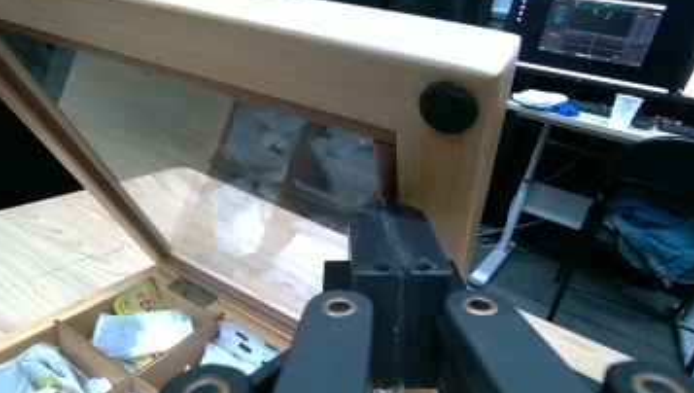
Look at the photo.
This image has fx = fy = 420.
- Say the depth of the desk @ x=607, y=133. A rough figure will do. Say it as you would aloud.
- Forty-nine inches.
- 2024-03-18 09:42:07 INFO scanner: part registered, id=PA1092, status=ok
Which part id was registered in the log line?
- PA1092
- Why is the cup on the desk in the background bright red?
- The cup on the background desk is actually white, not red.
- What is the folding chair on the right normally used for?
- Sitting on
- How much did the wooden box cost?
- Can't tell from the photo
